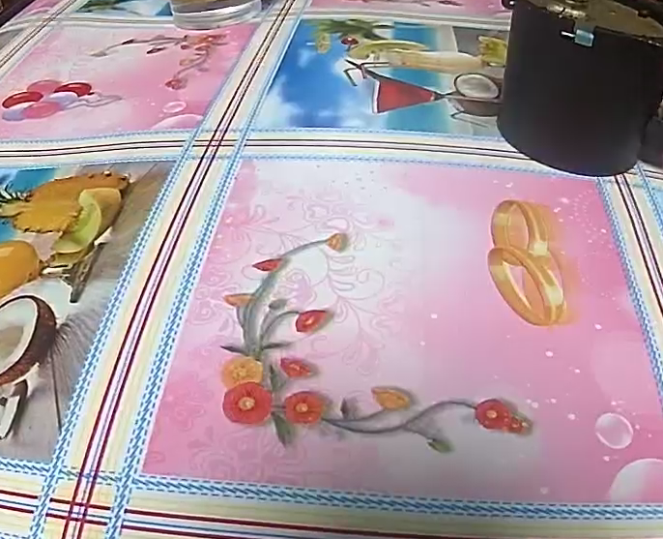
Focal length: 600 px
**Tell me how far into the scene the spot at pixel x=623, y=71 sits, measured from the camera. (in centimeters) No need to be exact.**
approx. 18 cm

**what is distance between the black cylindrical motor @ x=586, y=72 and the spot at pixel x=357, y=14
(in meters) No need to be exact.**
approx. 0.18 m

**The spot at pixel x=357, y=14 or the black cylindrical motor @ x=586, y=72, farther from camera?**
the spot at pixel x=357, y=14

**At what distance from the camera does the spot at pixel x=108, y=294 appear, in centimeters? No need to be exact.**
approx. 17 cm

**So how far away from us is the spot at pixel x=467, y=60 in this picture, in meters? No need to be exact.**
approx. 0.28 m

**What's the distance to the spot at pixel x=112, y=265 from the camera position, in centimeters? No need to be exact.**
approx. 18 cm

